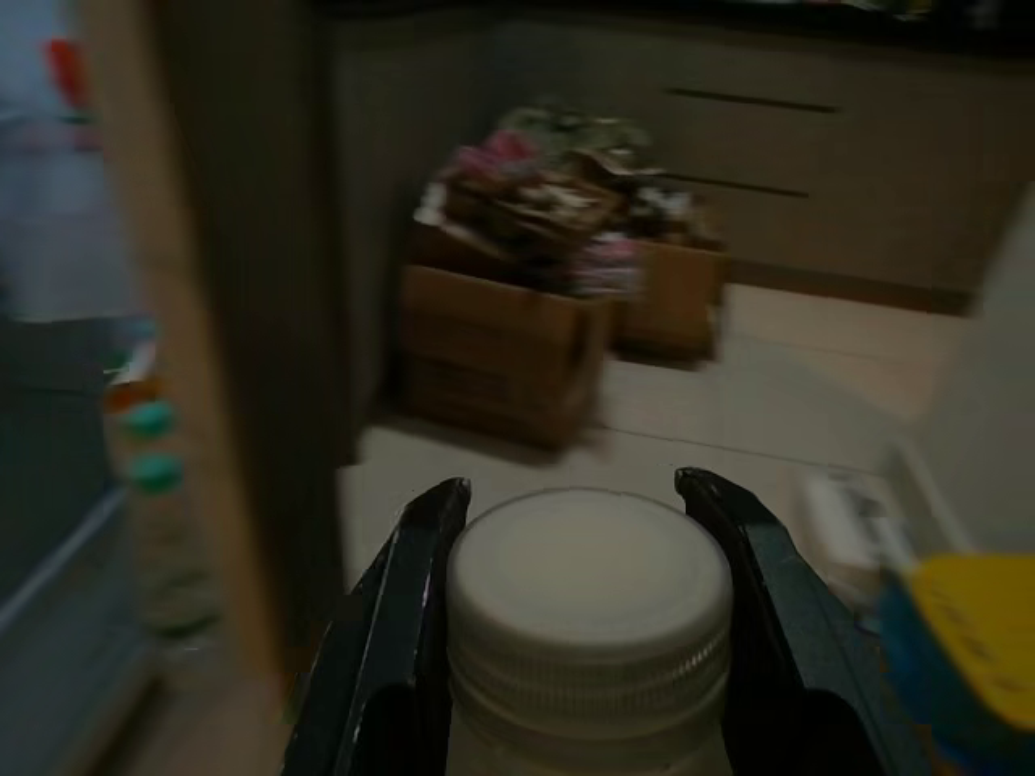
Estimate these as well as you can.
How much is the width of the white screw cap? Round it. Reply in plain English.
That'd be about 3 cm.
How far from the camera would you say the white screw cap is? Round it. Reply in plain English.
Roughly 7 cm.
